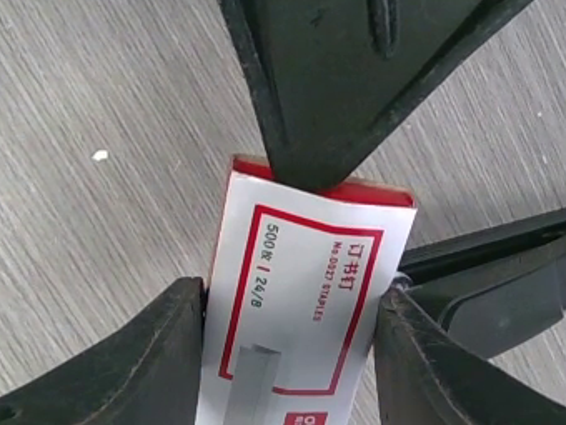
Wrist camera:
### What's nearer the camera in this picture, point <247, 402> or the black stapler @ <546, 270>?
Point <247, 402>.

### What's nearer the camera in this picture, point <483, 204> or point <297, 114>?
Point <297, 114>.

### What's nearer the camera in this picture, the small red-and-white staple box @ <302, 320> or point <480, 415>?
Point <480, 415>.

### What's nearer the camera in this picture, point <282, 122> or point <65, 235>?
Point <282, 122>.

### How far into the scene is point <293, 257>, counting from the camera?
129 millimeters.

